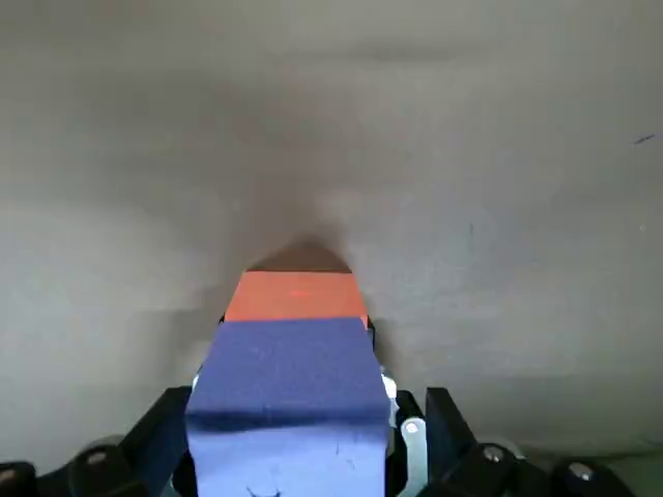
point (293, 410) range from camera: 11.2 cm
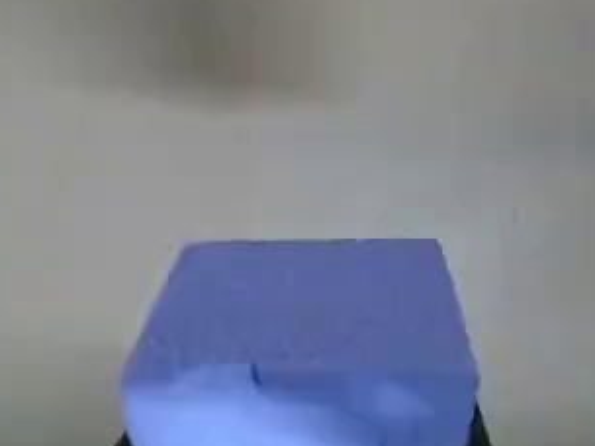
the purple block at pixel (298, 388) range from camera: 12.3 cm
